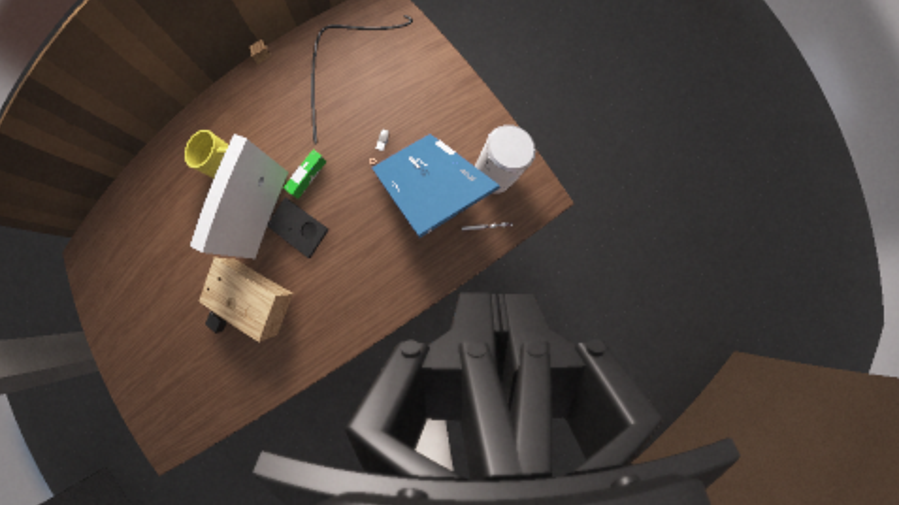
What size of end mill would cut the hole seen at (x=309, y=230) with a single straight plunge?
~0.028 meters

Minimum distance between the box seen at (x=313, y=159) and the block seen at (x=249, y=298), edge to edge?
~0.139 meters

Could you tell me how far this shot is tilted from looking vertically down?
~6°

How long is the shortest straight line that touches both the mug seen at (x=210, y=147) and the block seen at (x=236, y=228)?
~0.050 meters

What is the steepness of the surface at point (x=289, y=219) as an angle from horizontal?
~0°

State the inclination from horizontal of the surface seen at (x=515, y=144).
~0°

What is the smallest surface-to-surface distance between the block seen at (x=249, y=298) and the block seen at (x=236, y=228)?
~0.016 meters

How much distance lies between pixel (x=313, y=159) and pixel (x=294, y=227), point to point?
~0.110 meters

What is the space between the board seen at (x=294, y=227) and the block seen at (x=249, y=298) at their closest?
~0.064 meters

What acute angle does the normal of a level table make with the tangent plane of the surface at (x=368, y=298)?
~90°

